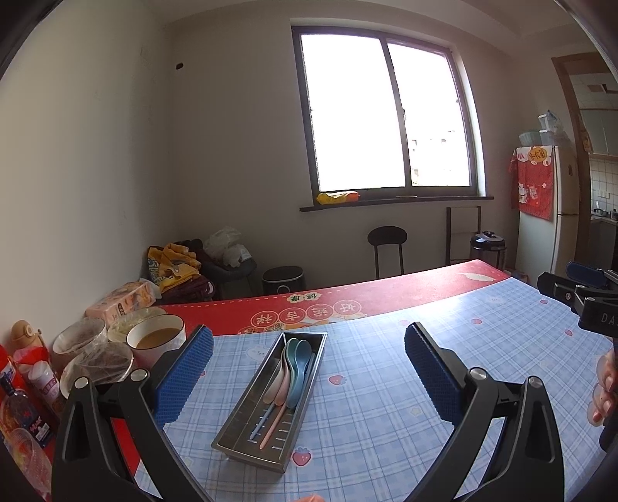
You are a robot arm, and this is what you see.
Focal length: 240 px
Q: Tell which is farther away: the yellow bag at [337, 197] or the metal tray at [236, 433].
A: the yellow bag
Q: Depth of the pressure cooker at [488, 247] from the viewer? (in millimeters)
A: 1168 millimeters
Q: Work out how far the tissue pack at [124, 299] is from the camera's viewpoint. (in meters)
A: 0.58 meters
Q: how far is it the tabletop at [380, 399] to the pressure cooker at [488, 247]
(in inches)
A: 53 inches
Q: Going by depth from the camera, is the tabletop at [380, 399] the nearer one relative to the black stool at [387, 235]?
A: yep
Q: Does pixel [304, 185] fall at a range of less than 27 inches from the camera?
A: nope
